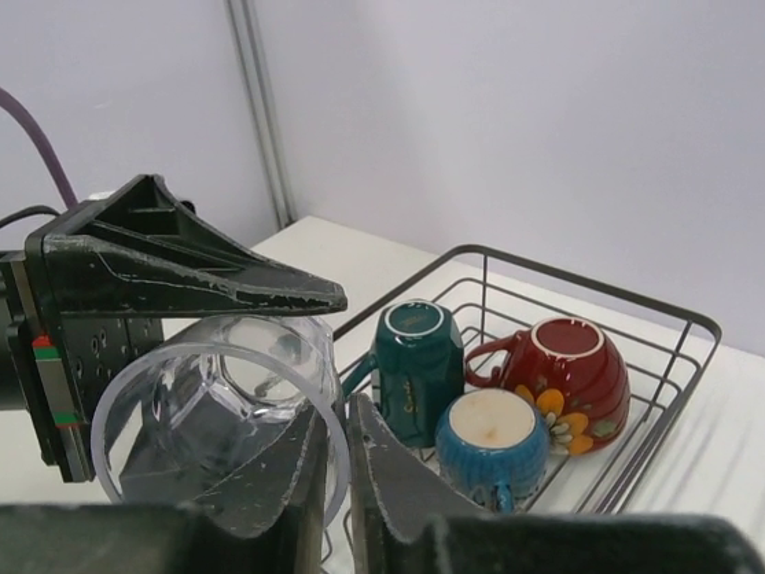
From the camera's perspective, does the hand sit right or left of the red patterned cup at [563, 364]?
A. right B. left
B
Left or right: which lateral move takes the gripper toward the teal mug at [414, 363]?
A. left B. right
B
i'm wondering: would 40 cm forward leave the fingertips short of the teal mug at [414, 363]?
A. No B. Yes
A
